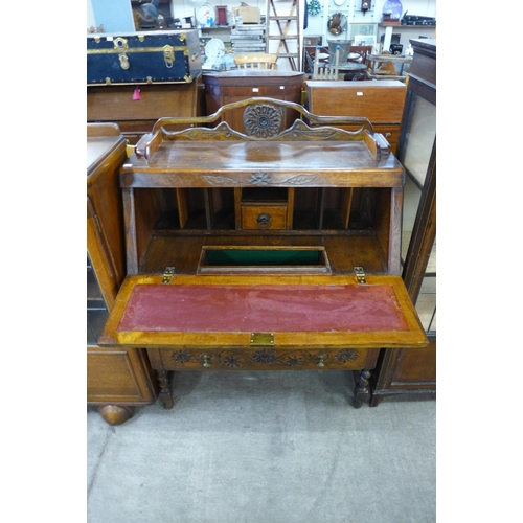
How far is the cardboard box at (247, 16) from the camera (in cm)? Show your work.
Edge pixels: (233, 11), (260, 11)
Real size: about 33.4 cm
Apparent size = 260 - 233 = 27 px
Focal length: about 370 px
Depth = focal length * real size / apparent size = 370 * 33.4 / 27 = 457.7 cm
